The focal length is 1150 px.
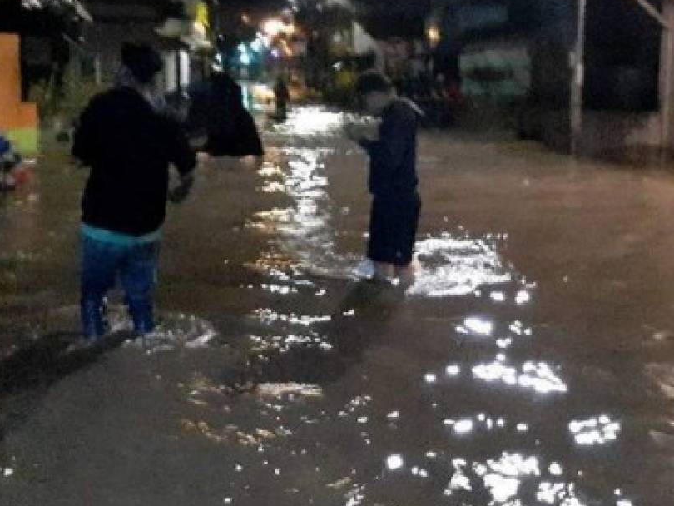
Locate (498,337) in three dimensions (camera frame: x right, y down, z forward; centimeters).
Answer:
(101, 53, 721)

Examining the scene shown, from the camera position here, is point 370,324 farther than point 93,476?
Yes

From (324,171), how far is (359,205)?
419 centimetres

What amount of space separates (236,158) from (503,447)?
14.2m

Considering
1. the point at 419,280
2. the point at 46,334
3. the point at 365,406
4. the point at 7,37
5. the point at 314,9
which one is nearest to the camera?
the point at 365,406

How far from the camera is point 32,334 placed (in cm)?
702

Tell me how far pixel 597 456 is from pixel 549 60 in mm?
21877

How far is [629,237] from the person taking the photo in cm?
1107

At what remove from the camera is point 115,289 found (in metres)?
8.33

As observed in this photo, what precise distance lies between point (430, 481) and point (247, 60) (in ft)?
244

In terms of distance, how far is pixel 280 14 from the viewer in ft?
242

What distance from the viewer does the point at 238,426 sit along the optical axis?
5.41 meters

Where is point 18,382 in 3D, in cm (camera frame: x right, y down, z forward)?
(-168, 68, 606)

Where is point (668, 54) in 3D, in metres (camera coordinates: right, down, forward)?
(5.93, -3.55, 20.46)

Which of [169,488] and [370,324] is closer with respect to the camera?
[169,488]

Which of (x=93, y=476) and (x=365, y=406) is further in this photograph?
(x=365, y=406)

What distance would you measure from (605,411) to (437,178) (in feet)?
37.1

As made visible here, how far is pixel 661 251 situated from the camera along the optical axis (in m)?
10.3

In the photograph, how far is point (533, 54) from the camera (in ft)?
90.0

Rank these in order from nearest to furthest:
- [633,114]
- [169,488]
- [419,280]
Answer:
[169,488]
[419,280]
[633,114]

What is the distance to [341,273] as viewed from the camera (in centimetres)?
922

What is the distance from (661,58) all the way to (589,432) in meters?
16.7

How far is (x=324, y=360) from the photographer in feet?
21.7
